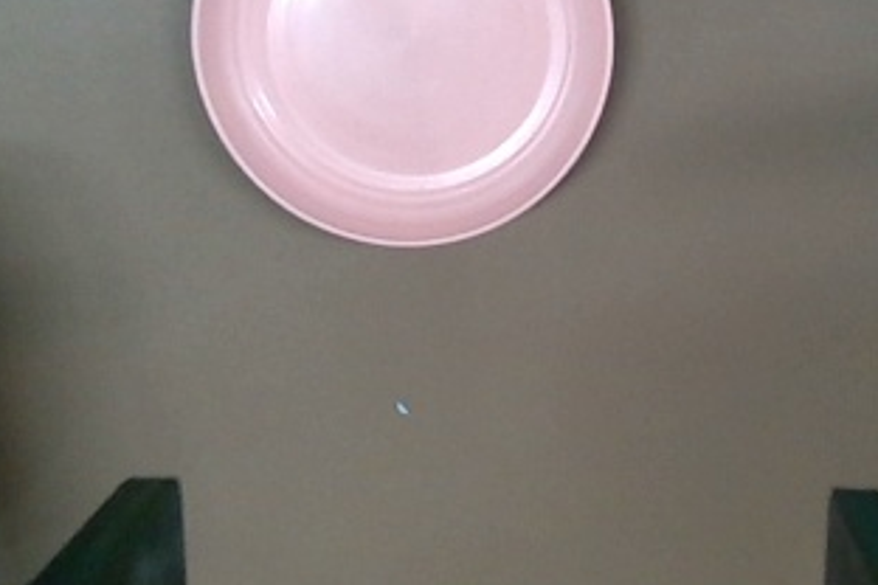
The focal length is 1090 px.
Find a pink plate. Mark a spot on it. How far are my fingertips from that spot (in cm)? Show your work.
Where the fingertips would meet: pixel (508, 544), depth ≈ 16.4 cm
Pink plate: pixel (403, 9), depth ≈ 53.6 cm
Ahead = object depth − fingertip depth = 53.6 − 16.4 = 37.2 cm
Right of the fingertips ≈ -7.5 cm
Down from the fingertips ≈ -12.3 cm
Straight-line distance = √(ahead² + right² + down²) = √(37.2² + (-7.5)² + (-12.3)²) = 39.9 cm
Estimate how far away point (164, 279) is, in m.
0.562
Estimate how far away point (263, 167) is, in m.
0.535
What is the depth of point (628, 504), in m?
0.601
